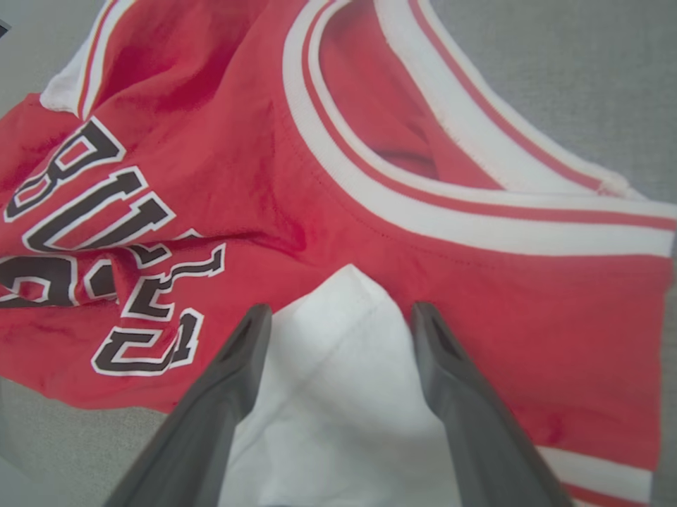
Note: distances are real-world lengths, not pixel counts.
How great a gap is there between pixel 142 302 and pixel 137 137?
71 millimetres

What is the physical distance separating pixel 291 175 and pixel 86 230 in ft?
0.27

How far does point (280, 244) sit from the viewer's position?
0.445ft

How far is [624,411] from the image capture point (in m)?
0.08

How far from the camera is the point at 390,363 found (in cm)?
9.6

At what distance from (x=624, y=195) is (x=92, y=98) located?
8.54 inches

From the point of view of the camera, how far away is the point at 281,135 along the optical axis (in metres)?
0.14

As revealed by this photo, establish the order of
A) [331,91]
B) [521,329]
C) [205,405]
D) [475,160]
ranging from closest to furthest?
1. [205,405]
2. [521,329]
3. [475,160]
4. [331,91]

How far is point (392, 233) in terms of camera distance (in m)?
0.12

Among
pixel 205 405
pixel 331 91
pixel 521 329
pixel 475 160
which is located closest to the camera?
pixel 205 405

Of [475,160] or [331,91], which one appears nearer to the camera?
[475,160]

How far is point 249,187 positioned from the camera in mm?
136

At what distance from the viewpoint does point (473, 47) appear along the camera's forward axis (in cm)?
13.4

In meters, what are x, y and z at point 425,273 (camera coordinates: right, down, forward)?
(0.027, 0.007, 0.110)

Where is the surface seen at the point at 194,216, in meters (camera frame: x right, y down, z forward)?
(-0.055, -0.014, 0.132)

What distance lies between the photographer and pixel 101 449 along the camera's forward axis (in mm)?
181

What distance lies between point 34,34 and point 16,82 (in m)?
0.06

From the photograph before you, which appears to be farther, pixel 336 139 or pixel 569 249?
pixel 336 139

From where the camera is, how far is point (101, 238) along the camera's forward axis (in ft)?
0.44

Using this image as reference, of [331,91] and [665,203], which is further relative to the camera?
[331,91]

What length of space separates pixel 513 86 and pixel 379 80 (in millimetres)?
48

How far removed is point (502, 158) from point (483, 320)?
5.4 centimetres

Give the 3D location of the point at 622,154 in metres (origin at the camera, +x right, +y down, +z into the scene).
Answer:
(0.085, -0.030, 0.104)
